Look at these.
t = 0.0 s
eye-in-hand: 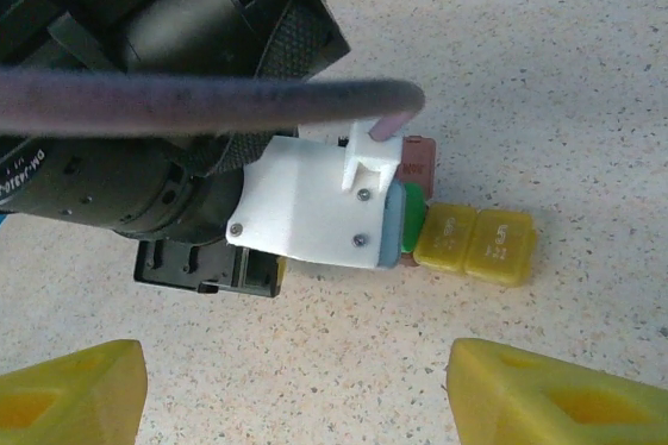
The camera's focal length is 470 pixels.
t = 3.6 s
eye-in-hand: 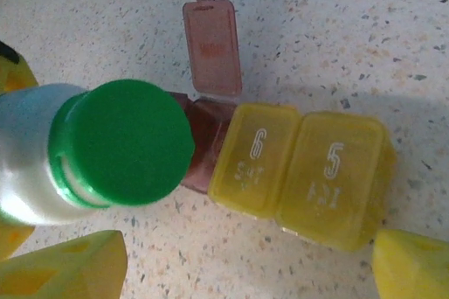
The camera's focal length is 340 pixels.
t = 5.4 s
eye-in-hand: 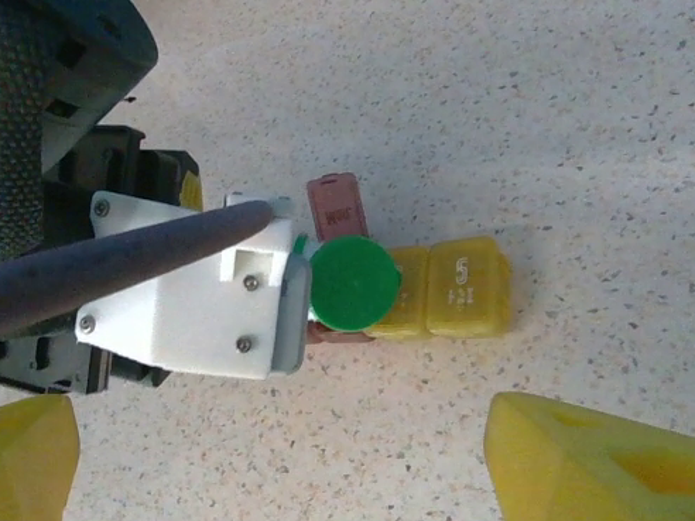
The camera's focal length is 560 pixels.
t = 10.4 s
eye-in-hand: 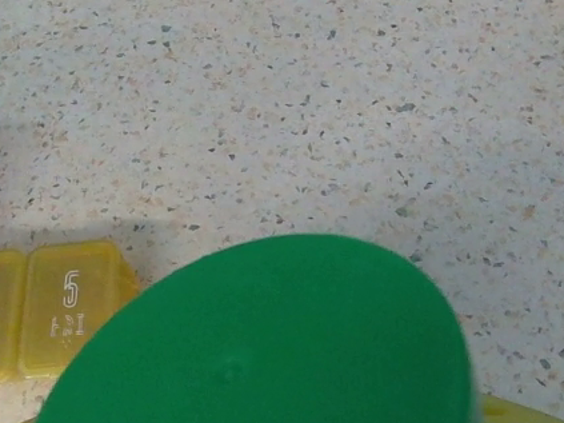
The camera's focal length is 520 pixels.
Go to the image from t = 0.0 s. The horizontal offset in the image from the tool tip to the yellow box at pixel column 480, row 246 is 10.2 cm to the right.
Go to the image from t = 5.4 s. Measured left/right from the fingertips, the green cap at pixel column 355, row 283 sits 3.2 cm to the right.
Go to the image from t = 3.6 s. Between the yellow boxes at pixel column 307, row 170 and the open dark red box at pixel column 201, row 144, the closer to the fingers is the yellow boxes.
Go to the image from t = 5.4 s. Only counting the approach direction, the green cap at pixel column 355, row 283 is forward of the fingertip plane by 12.3 cm.
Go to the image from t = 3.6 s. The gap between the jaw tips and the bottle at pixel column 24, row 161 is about 7.0 cm.
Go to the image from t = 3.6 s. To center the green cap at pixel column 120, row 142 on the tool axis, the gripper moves 3.7 cm to the left and 2.3 cm up.
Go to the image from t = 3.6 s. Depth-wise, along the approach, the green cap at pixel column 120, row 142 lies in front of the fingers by 1.7 cm.
